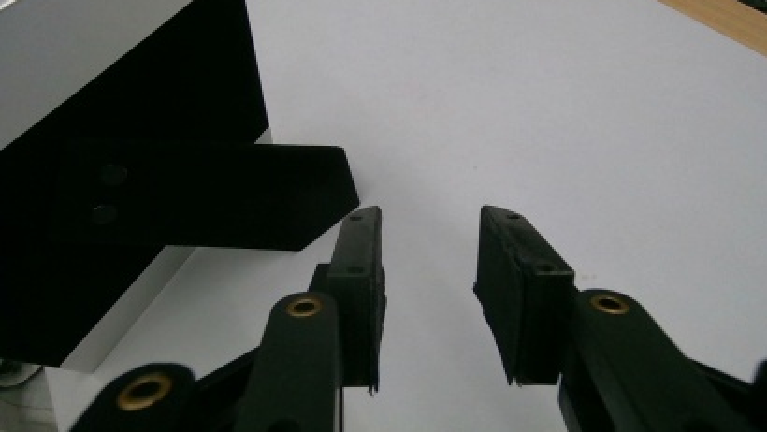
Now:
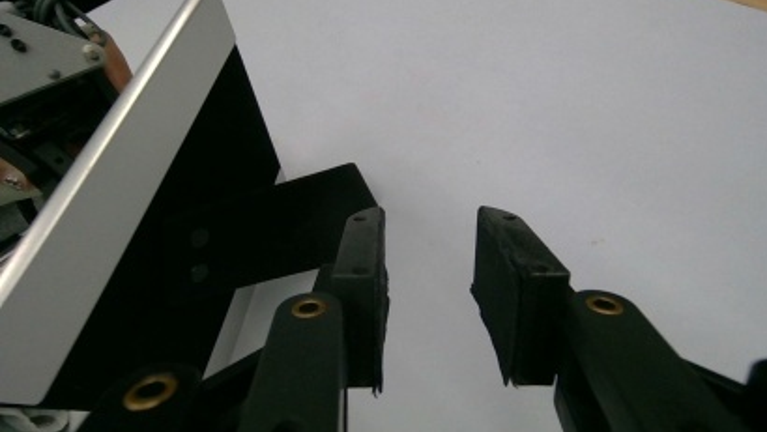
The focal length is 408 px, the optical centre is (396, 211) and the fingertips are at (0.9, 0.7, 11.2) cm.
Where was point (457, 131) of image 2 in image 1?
[458, 132]
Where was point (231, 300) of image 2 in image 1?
[155, 255]
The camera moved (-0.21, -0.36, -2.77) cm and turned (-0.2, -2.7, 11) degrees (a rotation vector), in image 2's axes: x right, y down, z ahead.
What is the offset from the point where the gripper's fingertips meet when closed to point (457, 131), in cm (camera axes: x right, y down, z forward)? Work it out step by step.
Same point in image 1: (458, 132)
Lens distortion: small
Without the rotation = (458, 132) rotated by (0.2, 2.7, -11) degrees = (461, 118)
Parallax in y = 118 - 131 = -13 px
Pixels from centre = 118 - 211 = -93 px
Depth = (focal length * move down - pixels from centre * move ahead) / parallax = (408 * (-0.36) - (-93) * (-2.77)) / (-13) = (-146.88 - 257.61) / (-13) = -404.49 / (-13) = 31.1 cm
Right of the camera = (x - centre x) * depth / focal length = (457 - 396) * 31.1 / 408 = 4.6 cm
Down from the camera = (y - centre y) * depth / focal length = (131 - 211) * 31.1 / 408 = -6.1 cm
Offset = (right, down, depth) - fingertips = (4.6, -6.1, 31.1) - (0.9, 0.7, 11.2) = (3.7, -6.8, 19.9) cm
Is that point where the fingertips would close? no
